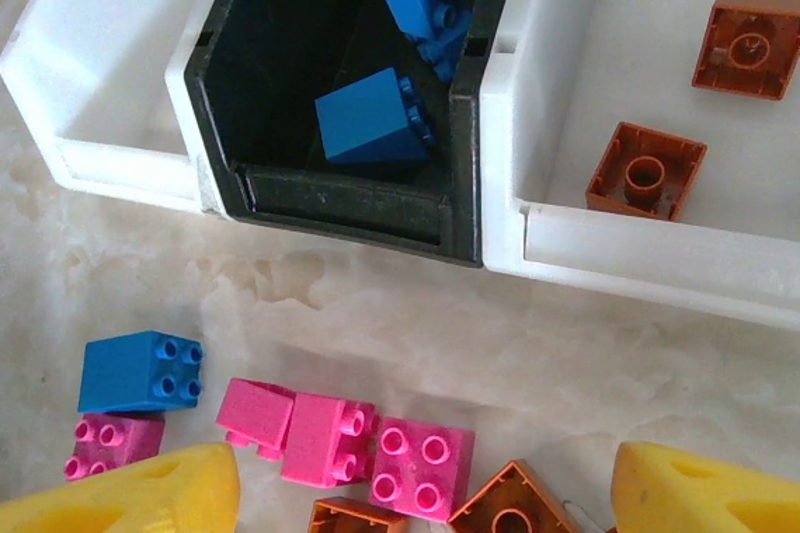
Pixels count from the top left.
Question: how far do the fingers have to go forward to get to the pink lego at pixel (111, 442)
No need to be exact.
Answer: 11cm

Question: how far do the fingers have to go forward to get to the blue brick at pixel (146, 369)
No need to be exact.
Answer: 12cm

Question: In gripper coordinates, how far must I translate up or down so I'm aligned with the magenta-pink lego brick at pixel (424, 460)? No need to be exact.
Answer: down by 8cm

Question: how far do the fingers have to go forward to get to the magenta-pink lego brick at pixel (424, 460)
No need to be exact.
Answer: 8cm

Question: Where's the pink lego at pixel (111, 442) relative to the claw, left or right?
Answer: left

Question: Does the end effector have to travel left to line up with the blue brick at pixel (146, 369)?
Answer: yes

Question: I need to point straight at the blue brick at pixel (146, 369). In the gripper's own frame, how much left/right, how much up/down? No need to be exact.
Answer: left by 12cm / down by 7cm

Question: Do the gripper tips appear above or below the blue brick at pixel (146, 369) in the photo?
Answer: below

